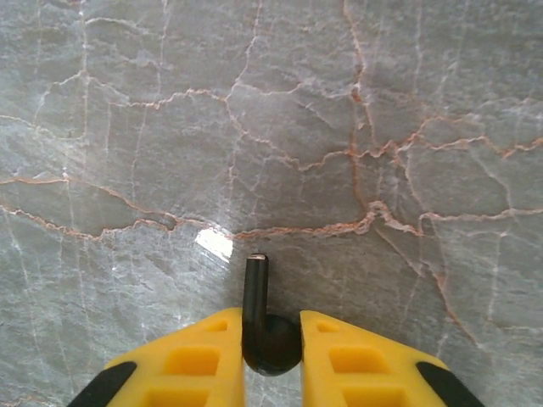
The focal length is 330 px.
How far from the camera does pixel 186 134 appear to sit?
0.09m

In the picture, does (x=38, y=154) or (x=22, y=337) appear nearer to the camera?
(x=38, y=154)

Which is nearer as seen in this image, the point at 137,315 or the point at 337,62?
the point at 337,62

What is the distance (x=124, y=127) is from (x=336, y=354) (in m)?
0.08

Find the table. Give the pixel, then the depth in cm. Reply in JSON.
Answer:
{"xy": [217, 244], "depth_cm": 9.3}

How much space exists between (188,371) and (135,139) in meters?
0.06

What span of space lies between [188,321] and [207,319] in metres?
0.02

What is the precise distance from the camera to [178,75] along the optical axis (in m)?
0.08

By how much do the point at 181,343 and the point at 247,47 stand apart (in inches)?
2.72

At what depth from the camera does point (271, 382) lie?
3.97 inches

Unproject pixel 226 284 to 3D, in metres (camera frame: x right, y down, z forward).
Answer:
(-0.014, 0.024, 0.096)

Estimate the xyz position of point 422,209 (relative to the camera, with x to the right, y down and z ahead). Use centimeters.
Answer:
(3.6, 0.2, 7.9)

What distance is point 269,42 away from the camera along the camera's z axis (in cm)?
7.7

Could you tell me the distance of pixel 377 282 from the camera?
8.6cm

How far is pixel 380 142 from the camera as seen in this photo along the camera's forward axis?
7.8 centimetres

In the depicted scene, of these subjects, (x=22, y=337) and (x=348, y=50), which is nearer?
(x=348, y=50)

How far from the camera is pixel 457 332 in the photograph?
85 millimetres

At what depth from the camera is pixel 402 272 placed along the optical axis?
8.4 centimetres
